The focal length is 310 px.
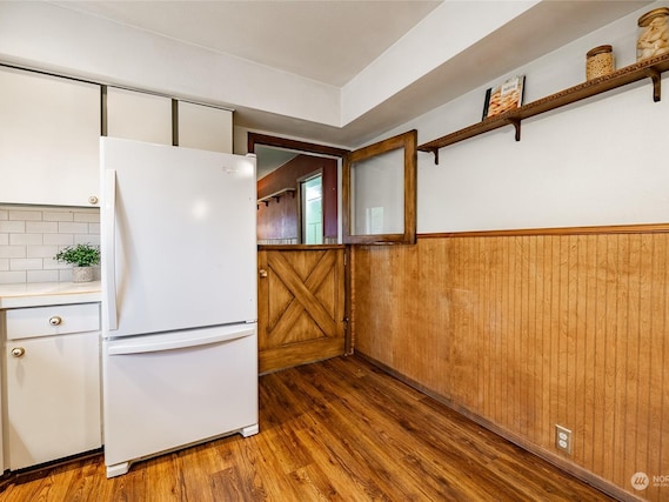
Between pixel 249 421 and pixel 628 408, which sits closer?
pixel 628 408

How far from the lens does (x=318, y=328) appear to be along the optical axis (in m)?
3.21

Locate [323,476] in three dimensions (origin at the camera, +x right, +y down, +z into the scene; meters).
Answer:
(-0.05, 1.17, 1.61)

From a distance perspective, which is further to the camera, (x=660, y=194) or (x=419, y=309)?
(x=419, y=309)

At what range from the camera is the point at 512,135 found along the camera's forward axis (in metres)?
1.87

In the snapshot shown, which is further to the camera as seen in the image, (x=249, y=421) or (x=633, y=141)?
(x=249, y=421)

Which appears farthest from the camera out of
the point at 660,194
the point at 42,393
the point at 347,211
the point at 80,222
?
the point at 347,211

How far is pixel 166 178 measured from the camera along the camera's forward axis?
1.68m

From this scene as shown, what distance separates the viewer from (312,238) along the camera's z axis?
3678mm

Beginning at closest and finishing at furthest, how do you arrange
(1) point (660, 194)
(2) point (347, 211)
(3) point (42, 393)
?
(1) point (660, 194) → (3) point (42, 393) → (2) point (347, 211)

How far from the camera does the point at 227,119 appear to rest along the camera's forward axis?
7.66ft

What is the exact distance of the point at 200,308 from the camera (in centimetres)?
179

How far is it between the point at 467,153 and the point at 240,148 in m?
1.89

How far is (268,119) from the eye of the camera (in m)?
2.59

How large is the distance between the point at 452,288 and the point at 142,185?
203 cm

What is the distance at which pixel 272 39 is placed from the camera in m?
2.09

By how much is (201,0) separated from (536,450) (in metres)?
3.16

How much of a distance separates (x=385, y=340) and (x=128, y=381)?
201 cm

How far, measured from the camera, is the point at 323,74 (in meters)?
2.53

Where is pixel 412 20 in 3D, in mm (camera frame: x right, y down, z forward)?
(485, -1431, 1900)

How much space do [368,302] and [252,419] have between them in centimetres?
154

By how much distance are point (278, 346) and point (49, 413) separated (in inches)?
64.8

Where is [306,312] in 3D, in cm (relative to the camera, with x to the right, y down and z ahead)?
(-28, 62, 316)
